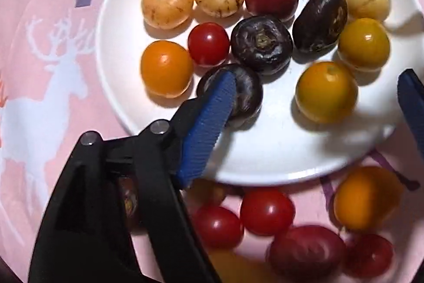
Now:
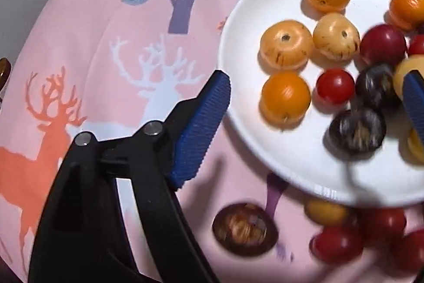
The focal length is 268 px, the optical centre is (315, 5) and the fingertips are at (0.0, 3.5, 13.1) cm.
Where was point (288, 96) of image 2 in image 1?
[164, 58]
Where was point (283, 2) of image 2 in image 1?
out of view
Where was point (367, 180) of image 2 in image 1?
[248, 152]
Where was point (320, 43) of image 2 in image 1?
out of view
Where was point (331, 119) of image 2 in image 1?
[199, 79]
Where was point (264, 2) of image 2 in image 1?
out of view
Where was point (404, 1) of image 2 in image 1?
out of view
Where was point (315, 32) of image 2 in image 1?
out of view
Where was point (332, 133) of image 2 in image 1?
[198, 94]
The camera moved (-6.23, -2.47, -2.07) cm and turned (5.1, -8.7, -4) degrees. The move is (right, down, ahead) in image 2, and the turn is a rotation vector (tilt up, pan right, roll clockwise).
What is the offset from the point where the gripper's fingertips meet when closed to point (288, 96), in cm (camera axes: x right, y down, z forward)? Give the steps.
Same point in image 1: (164, 58)
Lens distortion: too large to triangulate
Estimated depth ≈ 17.2 cm
Right of the camera ≈ -1.8 cm
Down from the camera ≈ 6.0 cm
From the fingertips = (right, down, depth) − fingertips = (-1.8, 6.0, 17.2) − (0.0, 3.5, 13.1) = (-1.8, 2.5, 4.1) cm
Would closing now pinch that exact spot? no
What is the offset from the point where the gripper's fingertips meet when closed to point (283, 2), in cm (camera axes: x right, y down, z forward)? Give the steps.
Same point in image 1: out of view, so can't triangulate
Estimated depth ≈ 27.3 cm
Right of the camera = (x − centre x) × depth / focal length = (283 − 315) × 27.3 / 268 = -3.3 cm
Down from the camera = (y − centre y) × depth / focal length = (2 − 5) × 27.3 / 268 = -0.3 cm
From the fingertips = (right, down, depth) − fingertips = (-3.3, -0.3, 27.3) − (0.0, 3.5, 13.1) = (-3.3, -3.8, 14.2) cm
Would closing now pinch that exact spot? no
